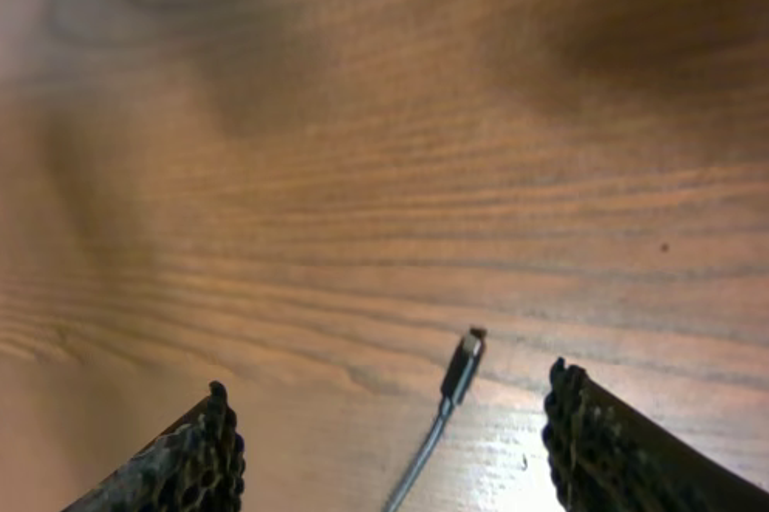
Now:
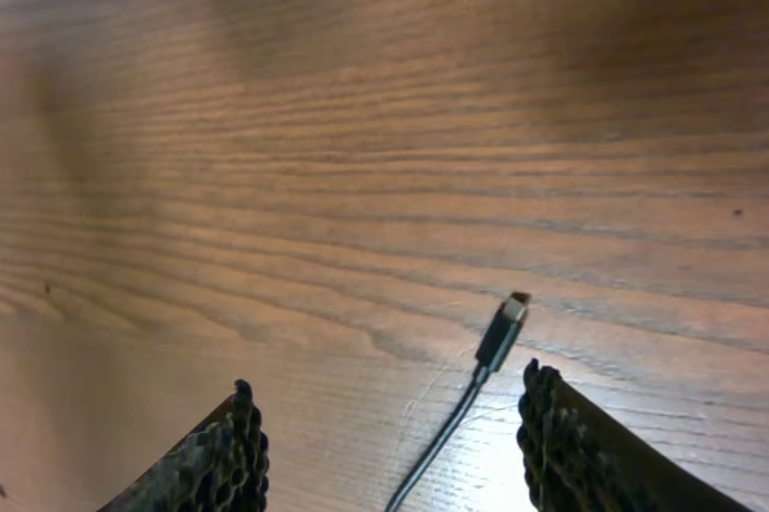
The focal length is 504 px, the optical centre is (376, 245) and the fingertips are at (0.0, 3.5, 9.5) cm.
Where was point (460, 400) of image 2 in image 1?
[430, 431]
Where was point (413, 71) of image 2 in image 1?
[369, 128]
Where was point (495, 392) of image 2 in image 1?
[462, 422]
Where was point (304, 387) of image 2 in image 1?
[292, 422]
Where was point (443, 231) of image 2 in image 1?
[406, 273]
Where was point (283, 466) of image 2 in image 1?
[279, 498]
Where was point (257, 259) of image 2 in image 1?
[245, 303]
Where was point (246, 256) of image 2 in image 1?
[235, 300]
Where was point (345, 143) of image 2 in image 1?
[316, 195]
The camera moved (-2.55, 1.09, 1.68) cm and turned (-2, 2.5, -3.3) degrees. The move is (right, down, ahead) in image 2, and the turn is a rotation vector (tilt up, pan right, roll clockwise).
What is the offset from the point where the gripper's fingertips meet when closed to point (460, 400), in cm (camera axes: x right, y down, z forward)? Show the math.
In image 1: (430, 431)
Lens distortion: small
Corrected for the turn = (430, 431) rotated by (2, -2.5, 3.3) degrees = (397, 413)
Shift in x = 397 - 460 = -63 px
Pixels from centre = 397 - 376 = 21 px
Depth = (focal length * move right - pixels from centre * move ahead) / shift = (504 * (-2.55) - 21 * 1.68) / (-63) = (-1285.2 - 35.28) / (-63) = -1320.48 / (-63) = 21.0 cm
Right of the camera = (x - centre x) * depth / focal length = (460 - 376) * 21.0 / 504 = 3.5 cm
Down from the camera = (y - centre y) * depth / focal length = (400 - 245) * 21.0 / 504 = 6.5 cm
From the fingertips = (right, down, depth) - fingertips = (3.5, 6.5, 21.0) - (0.0, 3.5, 9.5) = (3.5, 3.0, 11.5) cm
Would the fingertips close on that exact spot? no
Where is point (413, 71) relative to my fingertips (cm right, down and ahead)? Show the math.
In image 1: (369, 128)
Lens distortion: small
Corrected for the turn = (369, 128) rotated by (2, -2.5, 3.3) degrees = (354, 108)
Shift in x = 354 - 413 = -59 px
Pixels from centre = 354 - 376 = -22 px
Depth = (focal length * move right - pixels from centre * move ahead) / shift = (504 * (-2.55) - (-22) * 1.68) / (-59) = (-1285.2 - (-36.96)) / (-59) = -1248.24 / (-59) = 21.2 cm
Right of the camera = (x - centre x) * depth / focal length = (413 - 376) * 21.2 / 504 = 1.6 cm
Down from the camera = (y - centre y) * depth / focal length = (71 - 245) * 21.2 / 504 = -7.3 cm
From the fingertips = (right, down, depth) - fingertips = (1.6, -7.3, 21.2) - (0.0, 3.5, 9.5) = (1.6, -10.8, 11.7) cm
Would the fingertips close on that exact spot? no
